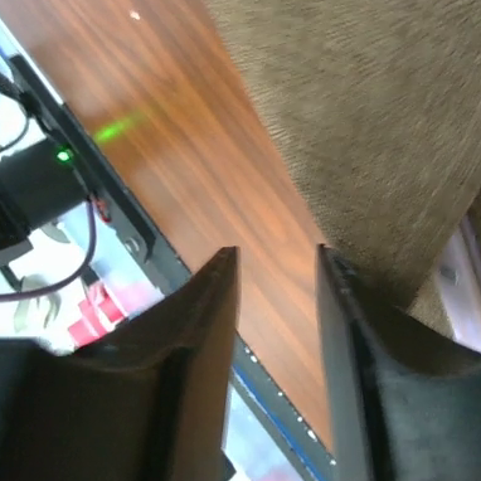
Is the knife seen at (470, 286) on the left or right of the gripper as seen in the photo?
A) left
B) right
B
